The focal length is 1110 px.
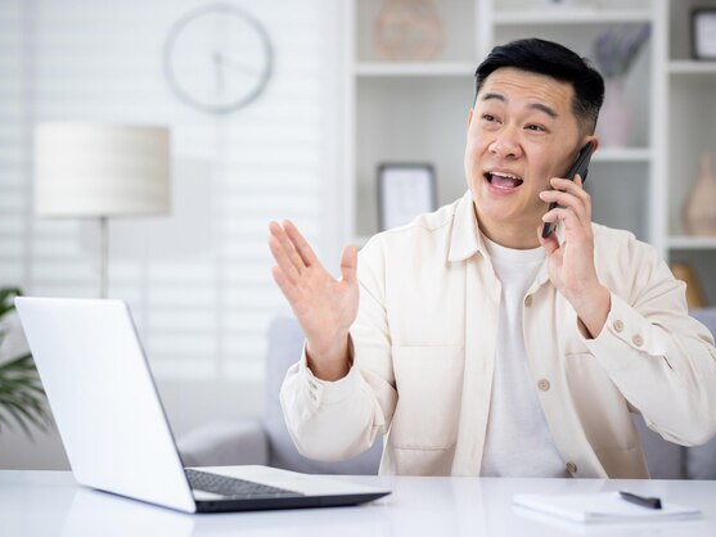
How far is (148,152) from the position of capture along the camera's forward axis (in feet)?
11.8

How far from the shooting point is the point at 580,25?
12.7ft

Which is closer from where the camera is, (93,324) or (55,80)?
(93,324)

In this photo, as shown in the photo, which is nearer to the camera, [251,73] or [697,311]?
[697,311]

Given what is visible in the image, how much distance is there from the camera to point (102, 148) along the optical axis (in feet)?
11.6

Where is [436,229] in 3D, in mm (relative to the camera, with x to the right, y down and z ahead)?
(142, -71, 2012)

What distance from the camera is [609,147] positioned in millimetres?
3806

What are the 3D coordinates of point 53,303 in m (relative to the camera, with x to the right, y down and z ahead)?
(-0.36, 0.04, 1.30)

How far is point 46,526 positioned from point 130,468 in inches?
4.8

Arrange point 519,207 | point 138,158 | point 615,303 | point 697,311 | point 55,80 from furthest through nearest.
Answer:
point 55,80
point 138,158
point 697,311
point 519,207
point 615,303

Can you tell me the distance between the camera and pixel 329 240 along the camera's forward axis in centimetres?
410

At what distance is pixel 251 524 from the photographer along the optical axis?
1.19 m

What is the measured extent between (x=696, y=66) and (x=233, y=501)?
2965mm

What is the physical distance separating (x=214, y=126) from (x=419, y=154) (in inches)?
31.0

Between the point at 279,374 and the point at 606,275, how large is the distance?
42.8 inches

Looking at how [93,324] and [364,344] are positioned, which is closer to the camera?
[93,324]

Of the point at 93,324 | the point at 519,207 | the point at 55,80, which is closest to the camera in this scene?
the point at 93,324

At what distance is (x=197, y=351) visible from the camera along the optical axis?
13.8 feet

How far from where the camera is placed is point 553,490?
1.42 m

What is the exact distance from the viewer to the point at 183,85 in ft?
13.7

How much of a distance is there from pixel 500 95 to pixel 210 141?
2.42 metres

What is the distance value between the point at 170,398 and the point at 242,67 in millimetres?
1274

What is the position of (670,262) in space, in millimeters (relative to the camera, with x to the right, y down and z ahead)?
(1107, -20, 3924)
